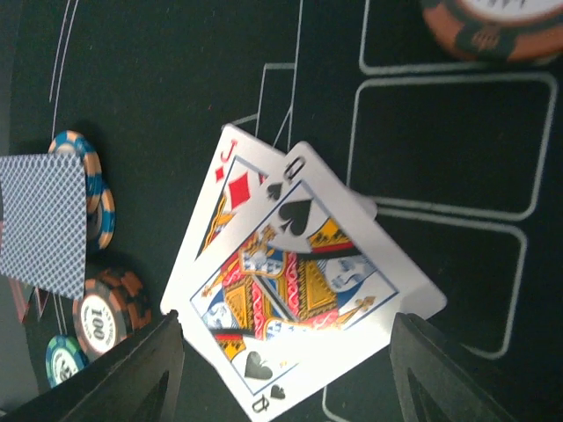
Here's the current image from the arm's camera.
Q: Please report the offset of the face-up card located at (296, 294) from the fingertips as a signed x, y, z triple in centimetres along the camera axes x right, y down, z forward.
A: (0.3, -0.7, 1.5)
Q: From the gripper camera's point of view, where exactly is the blue disc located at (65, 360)? Please answer with x, y, z in centimetres using the axes x right, y down, z forward.
A: (-10.8, 7.6, 17.4)
